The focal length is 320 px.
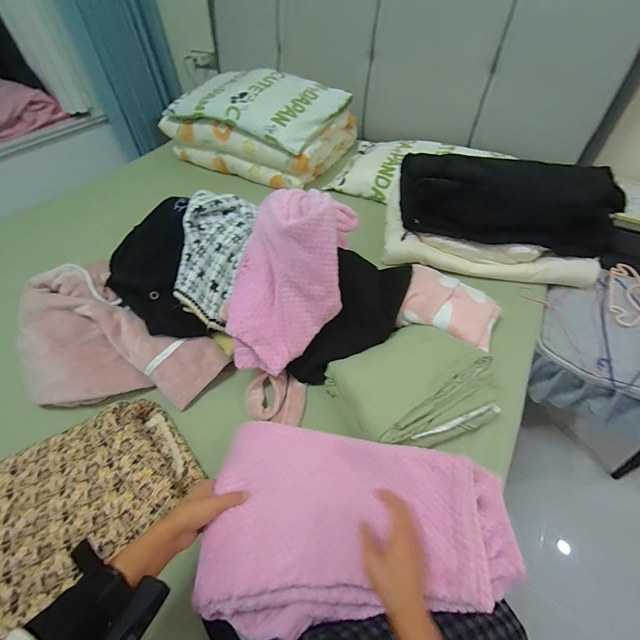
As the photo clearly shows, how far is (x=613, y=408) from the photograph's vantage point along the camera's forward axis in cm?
74.3

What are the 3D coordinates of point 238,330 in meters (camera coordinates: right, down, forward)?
(-0.157, 0.021, 0.613)

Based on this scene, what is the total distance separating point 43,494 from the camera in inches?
20.00

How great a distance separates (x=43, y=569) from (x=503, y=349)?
92.1 cm

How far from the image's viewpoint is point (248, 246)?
0.643m

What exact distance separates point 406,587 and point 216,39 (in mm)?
2168

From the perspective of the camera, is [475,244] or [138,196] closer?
[475,244]

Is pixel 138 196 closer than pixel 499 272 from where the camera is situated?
No

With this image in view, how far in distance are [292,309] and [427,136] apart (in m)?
1.165

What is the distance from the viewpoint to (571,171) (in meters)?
0.780

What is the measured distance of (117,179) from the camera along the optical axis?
4.368 feet

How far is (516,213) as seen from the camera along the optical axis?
853mm

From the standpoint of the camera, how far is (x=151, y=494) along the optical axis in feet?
1.655

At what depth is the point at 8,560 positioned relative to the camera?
1.496 ft

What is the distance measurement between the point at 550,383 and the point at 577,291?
28.2 centimetres

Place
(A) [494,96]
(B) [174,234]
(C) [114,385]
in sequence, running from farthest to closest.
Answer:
(A) [494,96] > (B) [174,234] > (C) [114,385]

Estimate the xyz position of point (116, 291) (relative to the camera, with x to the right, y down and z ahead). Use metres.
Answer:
(-0.467, -0.065, 0.732)

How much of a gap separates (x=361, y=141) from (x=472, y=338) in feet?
3.693

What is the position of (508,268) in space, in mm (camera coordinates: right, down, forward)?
(512, -140, 866)

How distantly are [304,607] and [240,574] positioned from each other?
9.3 centimetres

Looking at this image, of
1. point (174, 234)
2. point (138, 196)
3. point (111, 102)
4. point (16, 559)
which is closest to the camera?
point (16, 559)

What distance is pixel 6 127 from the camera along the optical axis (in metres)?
1.632

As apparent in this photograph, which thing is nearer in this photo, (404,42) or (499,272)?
(499,272)
